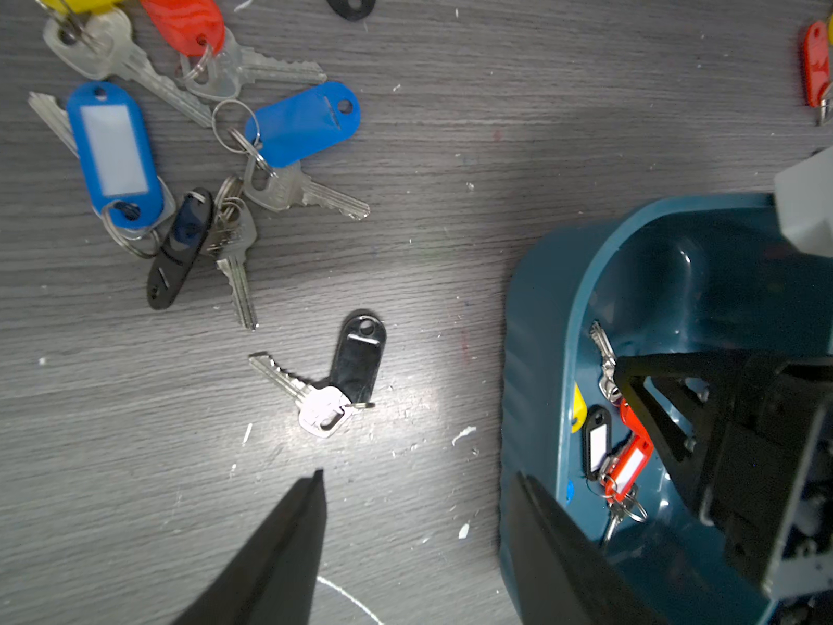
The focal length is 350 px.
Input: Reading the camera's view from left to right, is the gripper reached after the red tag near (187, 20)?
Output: Yes
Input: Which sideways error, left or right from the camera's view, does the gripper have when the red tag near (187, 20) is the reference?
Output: Right
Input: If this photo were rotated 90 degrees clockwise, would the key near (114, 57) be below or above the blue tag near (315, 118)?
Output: Above
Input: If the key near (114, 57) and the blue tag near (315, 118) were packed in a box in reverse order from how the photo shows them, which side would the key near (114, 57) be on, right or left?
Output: Right
